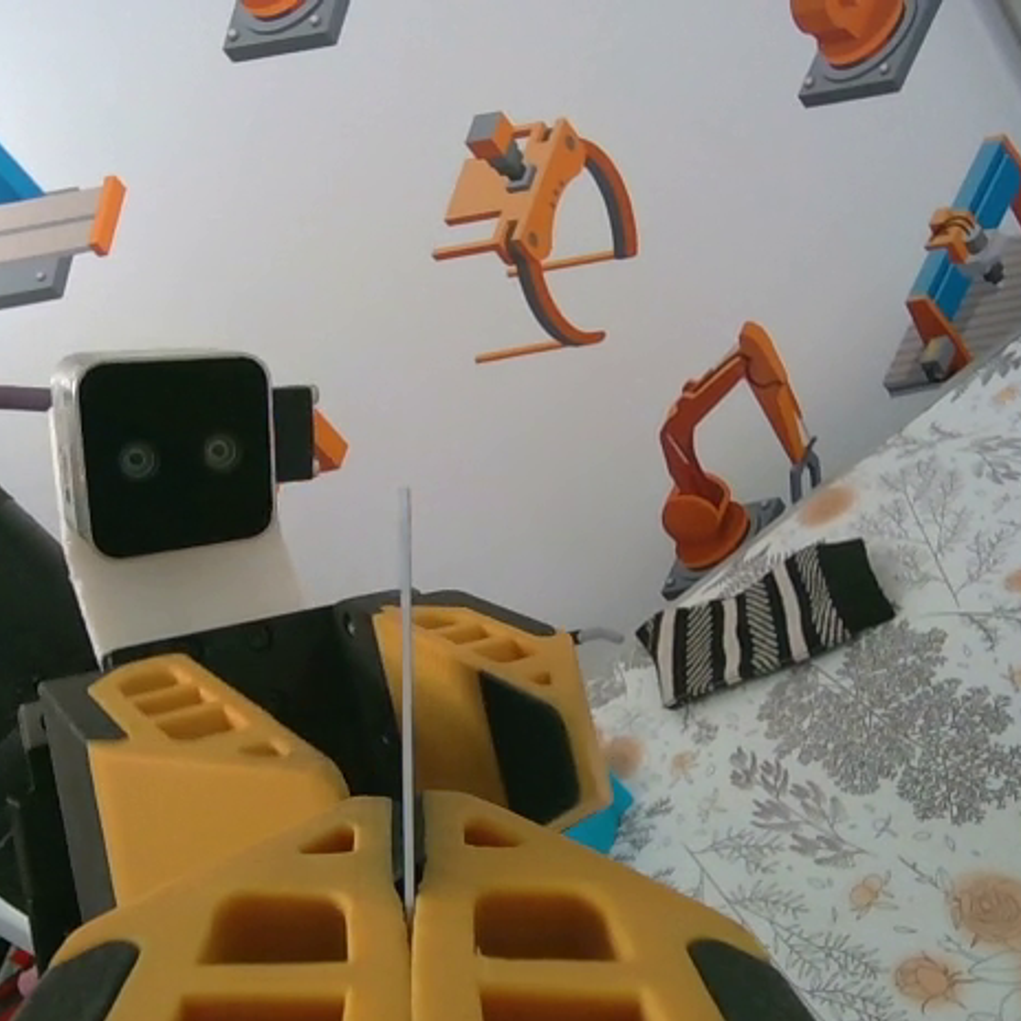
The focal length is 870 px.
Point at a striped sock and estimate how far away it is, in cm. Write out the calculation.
Position in the image: (821, 595)
Edge pixels: (659, 667), (873, 574)
Apparent size = sqrt((873 - 659)**2 + (667 - 574)**2) = 233 px
True size ~ 14.2 cm
Distance from the camera = focal length * true size / apparent size = 870 * 14.2 / 233 = 53.0 cm
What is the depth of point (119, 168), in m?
0.61
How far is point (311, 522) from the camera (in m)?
0.69
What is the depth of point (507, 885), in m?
0.07
